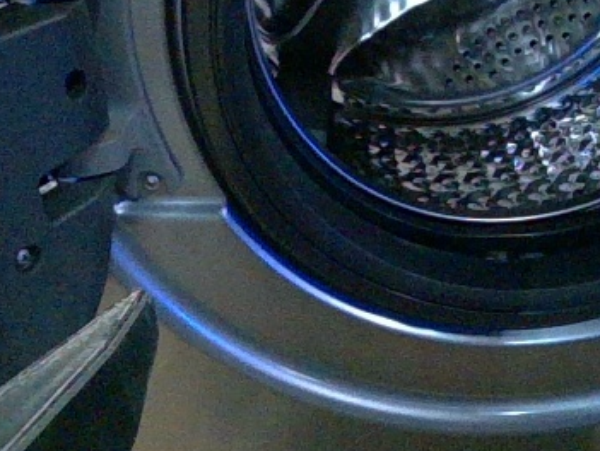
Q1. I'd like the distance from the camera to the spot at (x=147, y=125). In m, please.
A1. about 0.346 meters

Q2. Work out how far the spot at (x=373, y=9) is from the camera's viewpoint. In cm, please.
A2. about 76.3 centimeters

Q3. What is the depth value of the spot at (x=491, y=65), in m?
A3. about 0.726 meters

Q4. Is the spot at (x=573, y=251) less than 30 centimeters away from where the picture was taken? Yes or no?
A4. no

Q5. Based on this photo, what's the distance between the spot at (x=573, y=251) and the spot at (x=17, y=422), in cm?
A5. about 44.0 centimeters

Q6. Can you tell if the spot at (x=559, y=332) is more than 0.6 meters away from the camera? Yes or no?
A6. no

